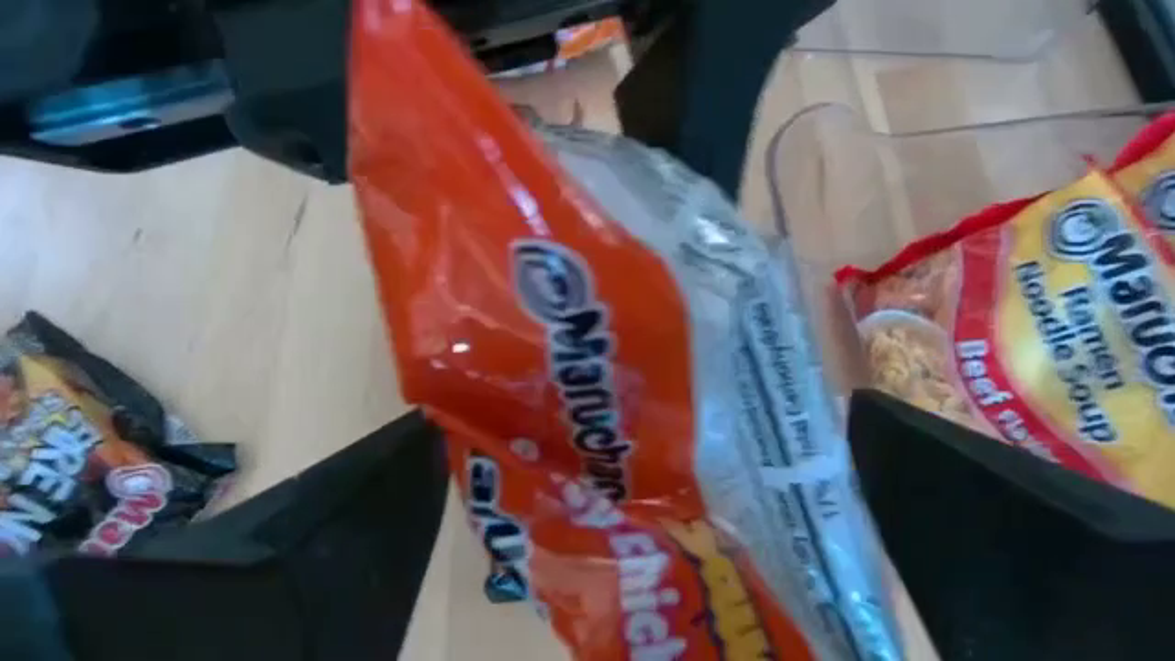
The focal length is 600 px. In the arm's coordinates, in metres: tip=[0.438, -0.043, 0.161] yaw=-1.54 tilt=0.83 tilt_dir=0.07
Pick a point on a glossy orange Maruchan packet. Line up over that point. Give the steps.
Glossy orange Maruchan packet: pixel (601, 379)
Going straight down, the gripper lands at: (622, 547)
Gap right in the image ≈ -0.007 m
Gap up in the image ≈ -0.002 m
Image right, in the arm's axes = (cos(yaw), sin(yaw)) = (cos(-1.54), sin(-1.54)) = (0.031, -1.000)
Image up, in the arm's axes = (-sin(yaw), cos(yaw)) = (1.000, 0.031)
Move = gap right × image right + gap up × image up = -0.007 × (0.031, -1.000) + (-0.002) × (1.000, 0.031) = (-0.002, 0.007) m
New position = tip + move = (0.438, -0.043) + (-0.002, 0.007) = (0.436, -0.036) m
Length of the move = √((-0.002)² + 0.007²) = 0.007 m
Already lined up (within 0.02 m)? 0.007 < 0.02, so yes
